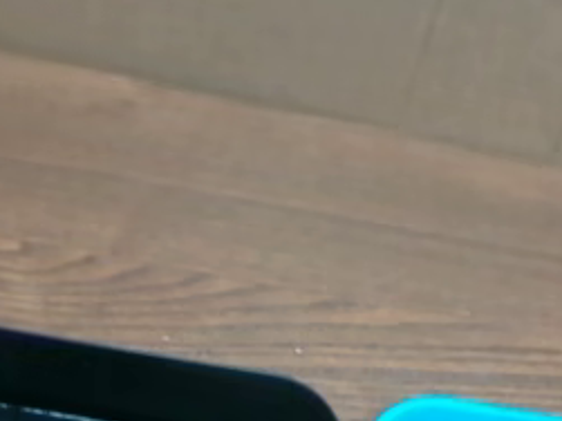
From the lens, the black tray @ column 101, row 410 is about 28.5 centimetres away.
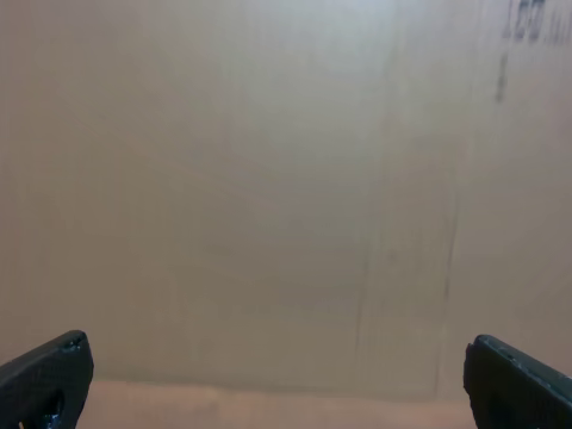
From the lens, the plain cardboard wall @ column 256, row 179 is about 64.2 centimetres away.
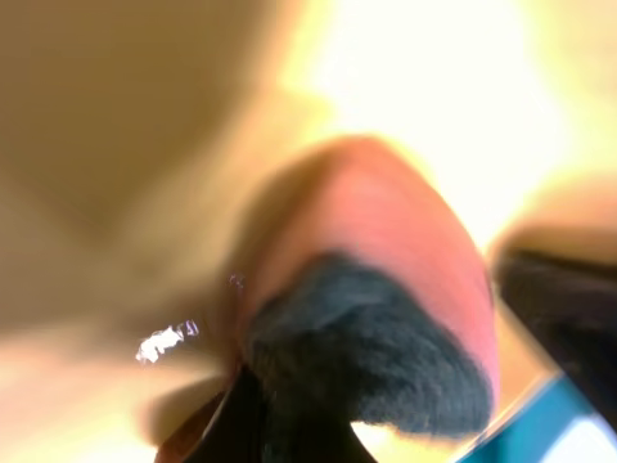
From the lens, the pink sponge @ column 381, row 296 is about 9.1 centimetres away.
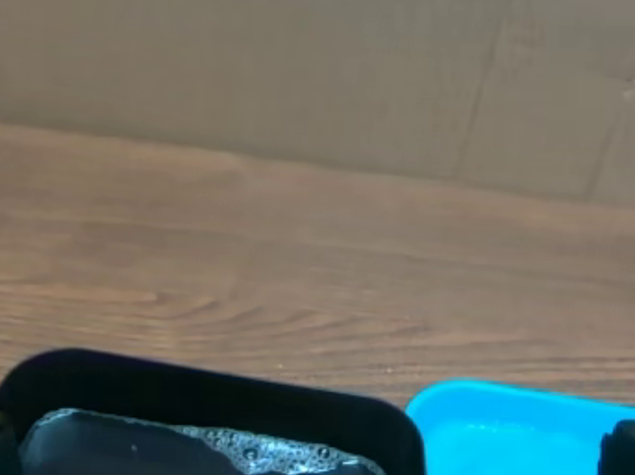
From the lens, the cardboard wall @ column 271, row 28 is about 57.2 centimetres away.
